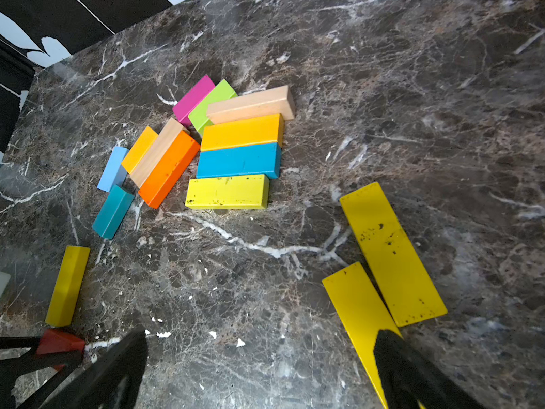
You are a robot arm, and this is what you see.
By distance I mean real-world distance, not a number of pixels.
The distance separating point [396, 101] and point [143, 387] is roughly 0.340 m.
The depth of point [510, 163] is 0.169 m.
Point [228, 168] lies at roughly 0.232 m from the camera.
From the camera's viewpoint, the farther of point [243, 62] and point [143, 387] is point [243, 62].
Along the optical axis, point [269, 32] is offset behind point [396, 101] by 0.078 m.
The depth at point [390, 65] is 0.219 m.
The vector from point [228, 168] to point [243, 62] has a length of 0.142 m.
